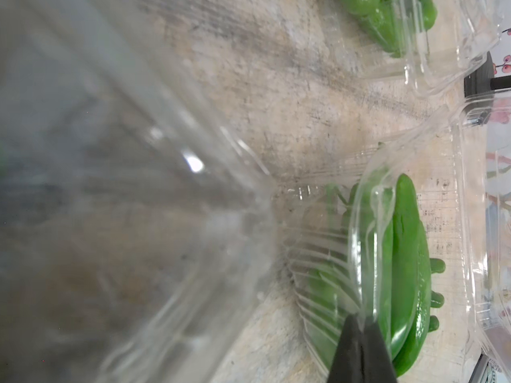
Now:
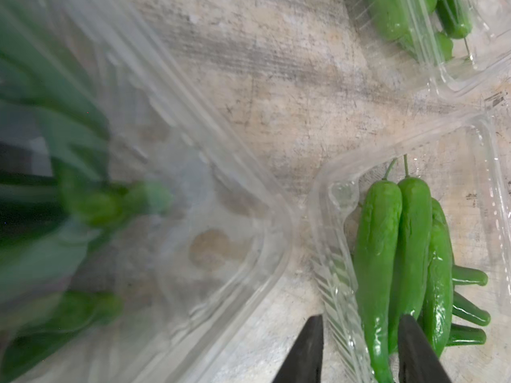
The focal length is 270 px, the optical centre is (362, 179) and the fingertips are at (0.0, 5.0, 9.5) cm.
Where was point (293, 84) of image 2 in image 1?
[229, 44]
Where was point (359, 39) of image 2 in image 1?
[317, 7]
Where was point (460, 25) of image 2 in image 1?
[425, 18]
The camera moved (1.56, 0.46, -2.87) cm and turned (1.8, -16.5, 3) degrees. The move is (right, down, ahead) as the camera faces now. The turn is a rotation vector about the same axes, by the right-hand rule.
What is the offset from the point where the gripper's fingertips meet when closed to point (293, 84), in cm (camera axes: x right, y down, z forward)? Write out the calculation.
In image 1: (229, 44)
Lens distortion: small
Corrected for the turn = (229, 44) rotated by (-1.8, 16.5, -3) degrees = (311, 71)
Shift in x = 311 − 293 = 18 px
Pixels from centre = 311 − 362 = -51 px
Depth = (focal length × move right − pixels from centre × move ahead) / shift = (270 × 1.56 − (-51) × (-2.87)) / 18 = (421.2 − 146.37) / 18 = 274.83 / 18 = 15.3 cm
Right of the camera ≈ -3.9 cm
Down from the camera ≈ -5.1 cm
Offset = (right, down, depth) − fingertips = (-3.9, -5.1, 15.3) − (0.0, 5.0, 9.5) = (-3.9, -10.1, 5.8) cm
Between the fingers? no
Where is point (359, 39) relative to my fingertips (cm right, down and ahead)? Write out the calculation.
In image 1: (317, 7)
Lens distortion: small
Corrected for the turn = (317, 7) rotated by (-1.8, 16.5, -3) degrees = (387, 21)
Shift in x = 387 − 359 = 28 px
Pixels from centre = 387 − 362 = 25 px
Depth = (focal length × move right − pixels from centre × move ahead) / shift = (270 × 1.56 − 25 × (-2.87)) / 28 = (421.2 − (-71.75)) / 28 = 492.95 / 28 = 17.6 cm
Right of the camera ≈ -0.2 cm
Down from the camera ≈ -8.5 cm
Offset = (right, down, depth) − fingertips = (-0.2, -8.5, 17.6) − (0.0, 5.0, 9.5) = (-0.2, -13.5, 8.1) cm
Between the fingers? no
